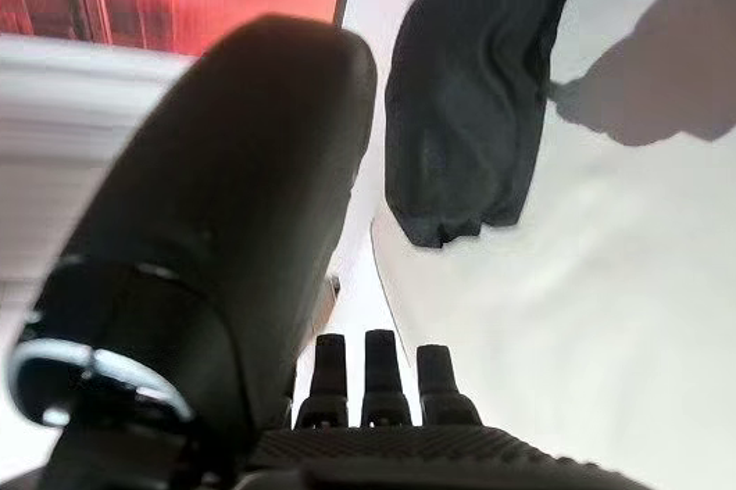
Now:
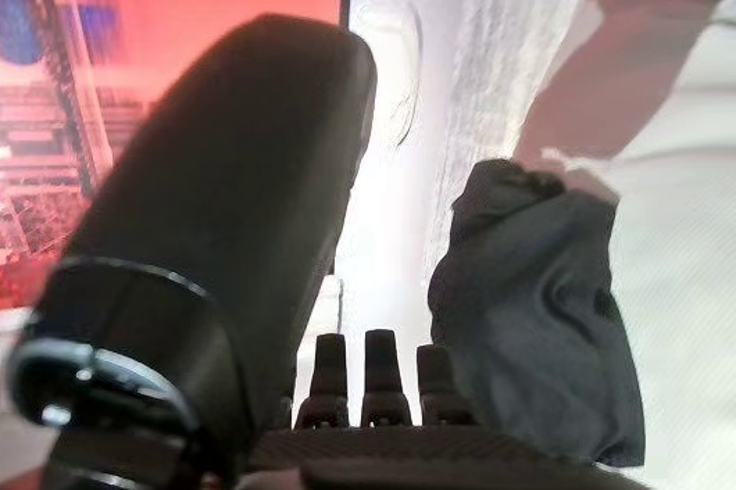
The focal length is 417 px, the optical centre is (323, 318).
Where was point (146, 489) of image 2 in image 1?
on the gripper
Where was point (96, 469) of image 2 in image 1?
on the gripper
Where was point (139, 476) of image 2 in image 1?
on the gripper
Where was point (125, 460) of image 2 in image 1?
on the gripper
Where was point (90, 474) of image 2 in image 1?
on the gripper
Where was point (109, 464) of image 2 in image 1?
on the gripper
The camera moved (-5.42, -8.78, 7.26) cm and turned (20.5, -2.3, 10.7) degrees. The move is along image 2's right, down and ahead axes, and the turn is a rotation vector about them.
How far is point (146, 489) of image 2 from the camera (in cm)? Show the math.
Match in image 1: it moves with the camera, so can't triangulate
Depth ≈ 5.1 cm
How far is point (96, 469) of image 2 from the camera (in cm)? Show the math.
Match in image 1: it moves with the camera, so can't triangulate
Depth ≈ 5.1 cm
